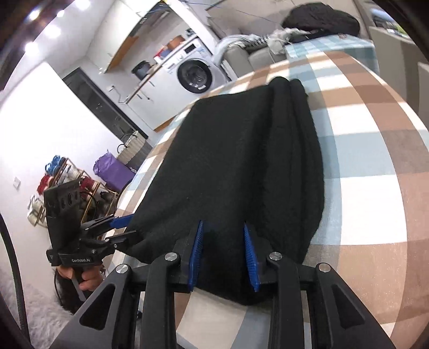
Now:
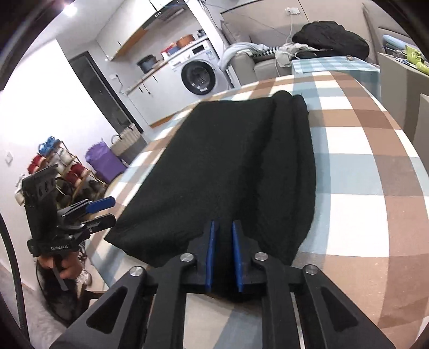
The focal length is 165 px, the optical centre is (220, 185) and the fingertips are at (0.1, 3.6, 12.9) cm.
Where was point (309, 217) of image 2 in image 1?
[319, 207]
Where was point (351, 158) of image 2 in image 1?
[357, 137]
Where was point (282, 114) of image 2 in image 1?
[281, 100]
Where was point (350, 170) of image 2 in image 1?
[358, 150]
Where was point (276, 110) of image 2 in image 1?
[274, 97]
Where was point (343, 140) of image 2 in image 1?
[346, 119]
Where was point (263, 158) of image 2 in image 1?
[265, 149]
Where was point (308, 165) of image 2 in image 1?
[313, 151]
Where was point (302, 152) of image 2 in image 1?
[305, 137]
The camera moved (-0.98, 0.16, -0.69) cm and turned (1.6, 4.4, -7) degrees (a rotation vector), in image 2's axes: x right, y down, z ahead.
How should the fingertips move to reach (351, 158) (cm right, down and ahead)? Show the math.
Match in image 1: (357, 137)
Lens distortion: too large to triangulate
Depth ~ 15.2 cm
Right of the camera ~ 15.9 cm
Down from the camera ~ -3.3 cm
Offset = (right, down, depth) - fingertips = (15.9, -3.3, 15.2) - (0.1, 3.6, 12.9) = (15.8, -6.9, 2.3) cm
Between the fingers? no
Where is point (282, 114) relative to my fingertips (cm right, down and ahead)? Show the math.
Match in image 1: (281, 100)
Lens distortion: too large to triangulate
Depth ~ 23.1 cm
Right of the camera ~ 9.8 cm
Down from the camera ~ -11.3 cm
Offset = (right, down, depth) - fingertips = (9.8, -11.3, 23.1) - (0.1, 3.6, 12.9) = (9.7, -14.9, 10.2) cm
Between the fingers? no
